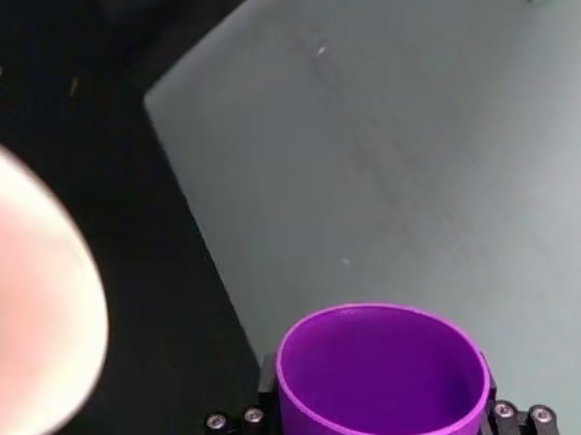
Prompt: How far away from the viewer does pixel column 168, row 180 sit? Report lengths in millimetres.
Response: 539 mm.

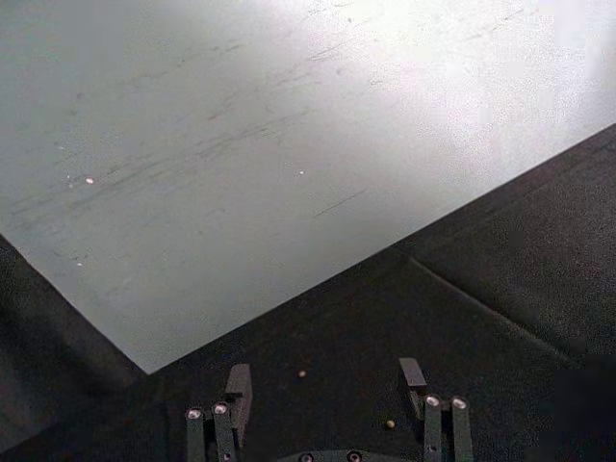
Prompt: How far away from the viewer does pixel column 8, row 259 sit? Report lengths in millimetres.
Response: 509 mm.

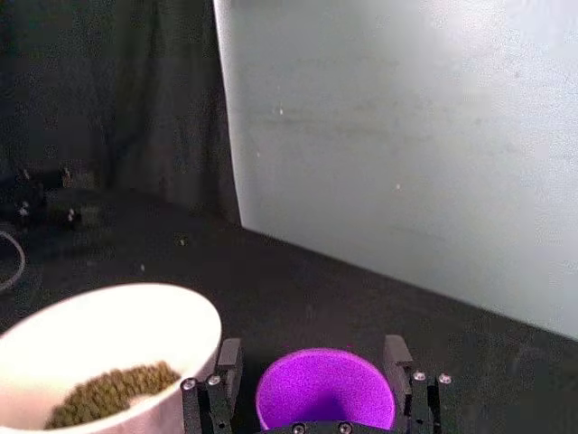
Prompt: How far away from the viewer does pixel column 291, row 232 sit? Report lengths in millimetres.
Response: 971 mm.

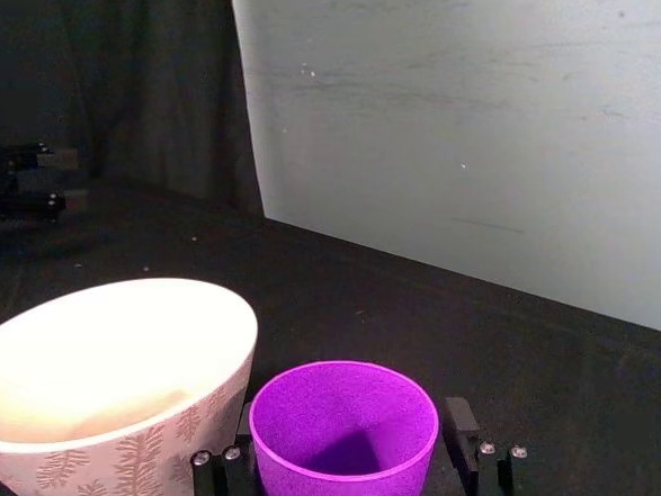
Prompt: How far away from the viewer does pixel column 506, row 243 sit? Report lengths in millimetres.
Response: 717 mm.

